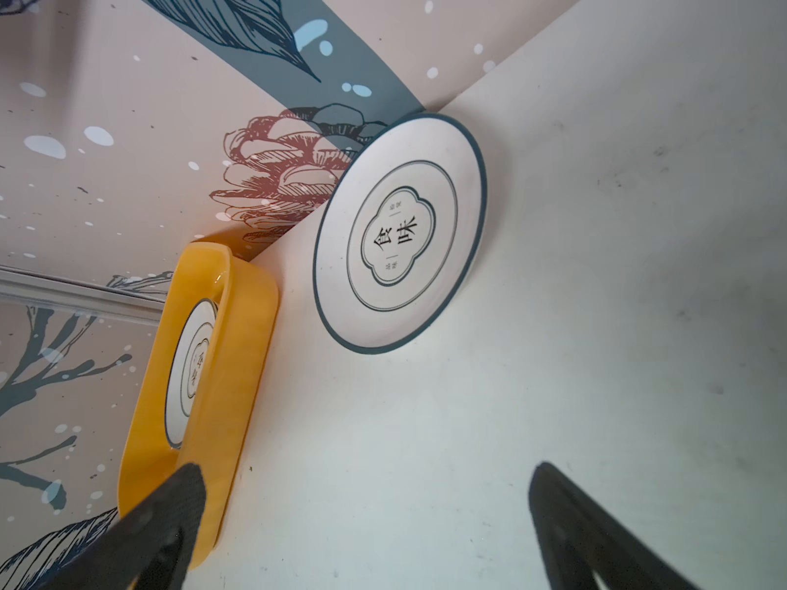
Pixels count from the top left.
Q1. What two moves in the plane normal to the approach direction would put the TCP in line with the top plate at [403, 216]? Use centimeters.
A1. 3.3 cm right, 1.6 cm up.

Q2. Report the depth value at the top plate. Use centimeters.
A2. About 27.2 cm.

